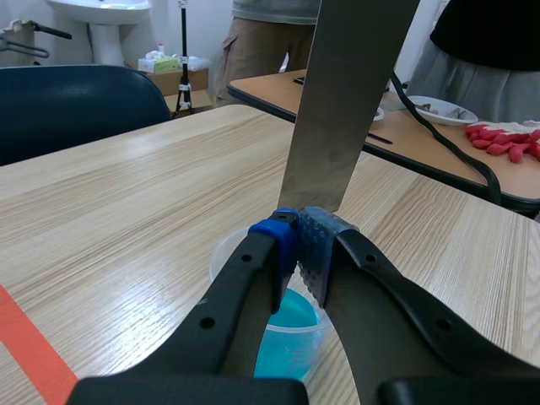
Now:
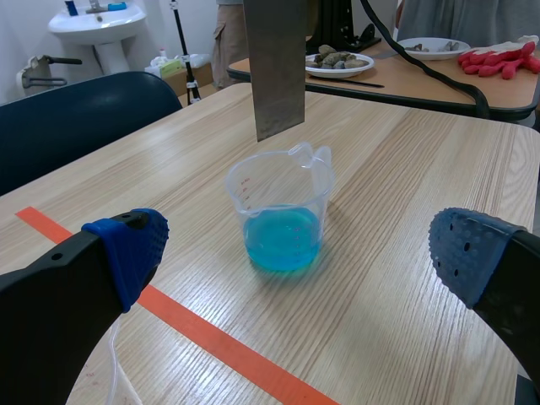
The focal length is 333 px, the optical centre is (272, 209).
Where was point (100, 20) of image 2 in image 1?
[101, 1]
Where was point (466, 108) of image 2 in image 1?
[476, 187]
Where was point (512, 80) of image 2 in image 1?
[519, 164]
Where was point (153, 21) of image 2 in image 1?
[158, 14]
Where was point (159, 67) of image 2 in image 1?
[153, 62]
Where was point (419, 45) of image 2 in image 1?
[428, 105]
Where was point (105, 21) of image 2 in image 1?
[106, 2]
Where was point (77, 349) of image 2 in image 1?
on the gripper
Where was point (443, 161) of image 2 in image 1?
[456, 250]
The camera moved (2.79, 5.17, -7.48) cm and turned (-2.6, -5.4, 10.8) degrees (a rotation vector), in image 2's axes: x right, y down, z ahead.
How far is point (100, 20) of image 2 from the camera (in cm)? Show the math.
In image 1: (101, 1)
Lens distortion: small
With the camera's turn undone = (101, 1) rotated by (2.6, 5.4, -10.8) degrees = (99, 23)
Parallax in y = 23 - 20 = 3 px, too small to triangulate
Depth ≈ 202.2 cm
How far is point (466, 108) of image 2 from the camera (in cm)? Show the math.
In image 1: (476, 187)
Lens distortion: small
With the camera's turn undone = (476, 187) rotated by (2.6, 5.4, -10.8) degrees = (513, 126)
Parallax in x = 513 - 466 = 47 px
Pixels from centre = 513 - 272 = 241 px
Depth = (focal length · move right - pixels from centre · move ahead) / parallax = (333 · 2.79 - 241 · (-7.48)) / 47 = (929.07 - (-1802.68)) / 47 = 2731.75 / 47 = 58.1 cm
